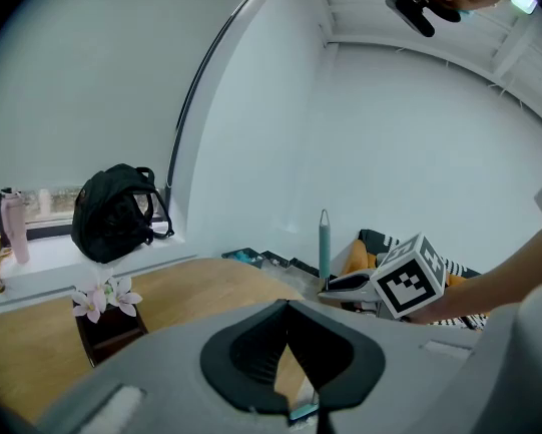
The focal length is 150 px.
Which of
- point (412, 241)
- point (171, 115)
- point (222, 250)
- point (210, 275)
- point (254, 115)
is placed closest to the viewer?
point (412, 241)

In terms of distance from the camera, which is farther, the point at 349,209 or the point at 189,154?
the point at 349,209

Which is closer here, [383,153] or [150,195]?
[150,195]

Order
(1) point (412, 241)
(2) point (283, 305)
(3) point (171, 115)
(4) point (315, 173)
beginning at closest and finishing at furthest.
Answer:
(2) point (283, 305) → (1) point (412, 241) → (3) point (171, 115) → (4) point (315, 173)

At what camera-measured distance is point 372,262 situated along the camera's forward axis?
0.985m

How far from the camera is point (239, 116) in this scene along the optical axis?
2.600ft

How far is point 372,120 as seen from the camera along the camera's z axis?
3.704 ft

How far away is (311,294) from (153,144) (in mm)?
1531

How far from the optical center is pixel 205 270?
0.491m

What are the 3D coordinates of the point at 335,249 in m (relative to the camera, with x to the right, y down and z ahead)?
(0.623, 0.310, 1.376)

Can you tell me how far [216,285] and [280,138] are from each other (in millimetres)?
1138

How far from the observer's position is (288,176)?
146.7 cm

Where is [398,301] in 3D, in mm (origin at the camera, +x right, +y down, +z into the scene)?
(144, 95, 124)

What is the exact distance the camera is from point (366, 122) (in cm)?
115.9

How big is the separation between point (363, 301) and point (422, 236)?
120 mm

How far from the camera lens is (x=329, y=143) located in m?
1.343

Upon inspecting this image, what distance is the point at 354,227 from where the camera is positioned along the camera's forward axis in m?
1.281

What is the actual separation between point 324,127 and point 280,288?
150.9 centimetres

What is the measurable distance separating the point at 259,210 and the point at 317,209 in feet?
1.876

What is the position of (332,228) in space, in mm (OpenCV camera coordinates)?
(586, 102, 1382)

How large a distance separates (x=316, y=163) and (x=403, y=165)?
0.813m

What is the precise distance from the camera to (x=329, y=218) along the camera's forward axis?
4.566 ft

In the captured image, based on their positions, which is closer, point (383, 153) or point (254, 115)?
point (254, 115)
